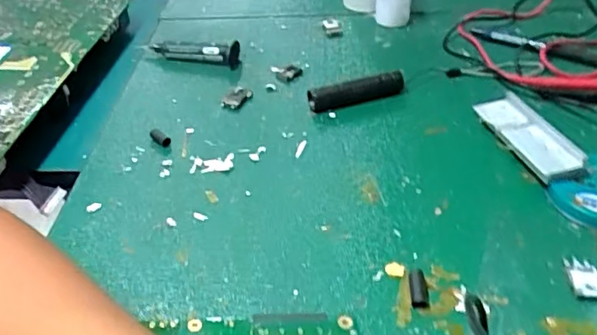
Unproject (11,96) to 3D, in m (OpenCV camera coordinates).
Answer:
(-0.246, -0.060, 0.455)

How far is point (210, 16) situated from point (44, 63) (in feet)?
0.682

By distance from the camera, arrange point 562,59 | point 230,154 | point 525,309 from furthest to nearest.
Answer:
point 562,59 → point 230,154 → point 525,309

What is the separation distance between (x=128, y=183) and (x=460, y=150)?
0.256 meters

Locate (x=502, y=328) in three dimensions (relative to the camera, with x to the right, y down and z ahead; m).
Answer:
(0.110, 0.087, 0.326)

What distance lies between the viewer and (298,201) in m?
0.400

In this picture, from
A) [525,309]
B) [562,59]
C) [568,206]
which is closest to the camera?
[525,309]

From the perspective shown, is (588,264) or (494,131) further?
(494,131)

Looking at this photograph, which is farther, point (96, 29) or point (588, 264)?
point (96, 29)

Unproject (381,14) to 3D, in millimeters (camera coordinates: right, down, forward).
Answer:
(87, -164, 600)

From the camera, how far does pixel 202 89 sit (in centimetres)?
51.8

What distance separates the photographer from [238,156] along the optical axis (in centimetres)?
44.2

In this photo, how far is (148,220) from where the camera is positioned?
0.390 meters

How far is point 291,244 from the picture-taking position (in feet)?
1.216

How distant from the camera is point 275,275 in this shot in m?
0.355

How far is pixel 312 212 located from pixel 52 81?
0.268m

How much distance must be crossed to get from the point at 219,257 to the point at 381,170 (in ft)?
0.456

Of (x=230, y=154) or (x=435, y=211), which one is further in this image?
(x=230, y=154)

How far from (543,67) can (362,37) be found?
17.7 centimetres

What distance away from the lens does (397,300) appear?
1.112ft

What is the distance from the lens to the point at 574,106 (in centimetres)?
47.4

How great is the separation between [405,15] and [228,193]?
313 millimetres

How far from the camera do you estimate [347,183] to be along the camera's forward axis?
414 mm
